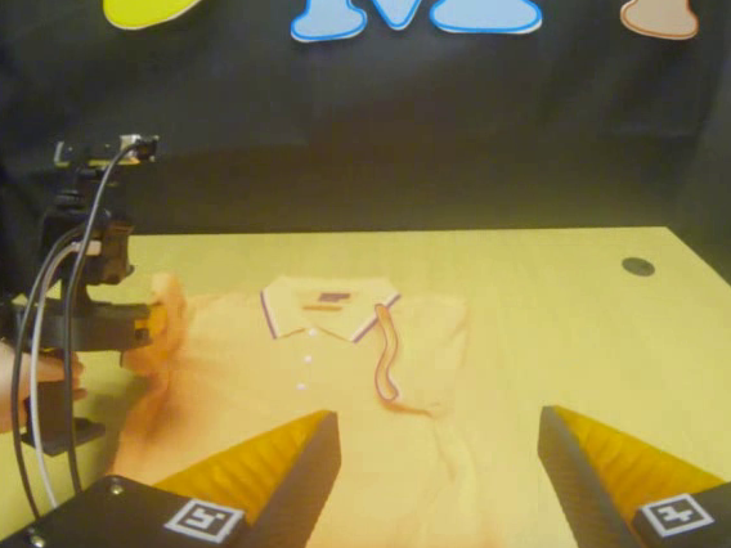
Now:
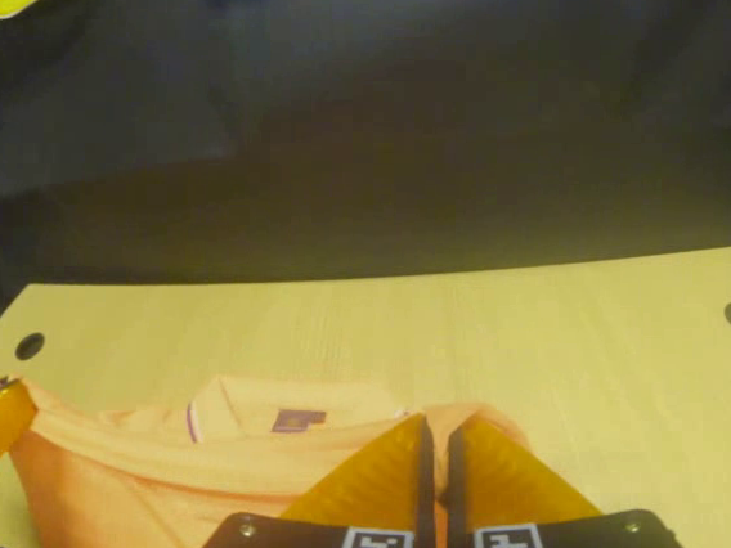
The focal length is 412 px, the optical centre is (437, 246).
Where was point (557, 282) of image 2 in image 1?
[503, 237]
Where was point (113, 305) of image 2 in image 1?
[194, 243]
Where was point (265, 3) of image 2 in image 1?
[331, 55]
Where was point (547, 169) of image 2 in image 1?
[494, 161]
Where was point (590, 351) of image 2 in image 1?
[516, 271]
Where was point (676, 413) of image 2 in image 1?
[567, 304]
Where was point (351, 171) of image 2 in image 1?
[375, 158]
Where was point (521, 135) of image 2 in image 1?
[477, 140]
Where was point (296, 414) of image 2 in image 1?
[331, 293]
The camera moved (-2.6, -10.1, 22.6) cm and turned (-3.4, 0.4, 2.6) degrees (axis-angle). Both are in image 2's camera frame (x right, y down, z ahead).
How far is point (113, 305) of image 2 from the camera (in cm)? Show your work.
Same point in image 1: (194, 243)
Lens distortion: too large to triangulate
Depth ≈ 36.8 cm
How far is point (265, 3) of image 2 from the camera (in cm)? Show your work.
Same point in image 1: (331, 55)
Lens distortion: too large to triangulate
Depth ≈ 25.2 cm
